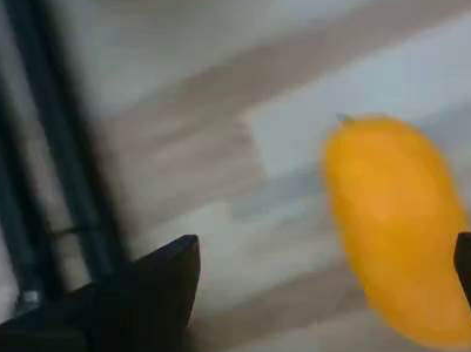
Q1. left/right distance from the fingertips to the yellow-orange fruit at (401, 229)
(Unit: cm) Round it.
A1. 4 right

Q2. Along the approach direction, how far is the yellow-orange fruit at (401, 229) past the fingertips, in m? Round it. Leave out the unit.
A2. 0.07

